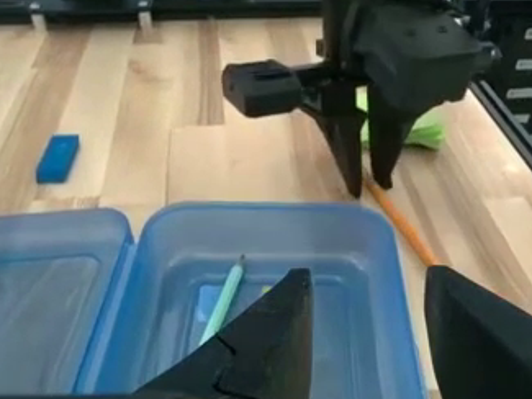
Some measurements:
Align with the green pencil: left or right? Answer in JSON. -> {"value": "left"}
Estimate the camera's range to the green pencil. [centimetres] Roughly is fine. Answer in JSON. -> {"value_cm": 31}
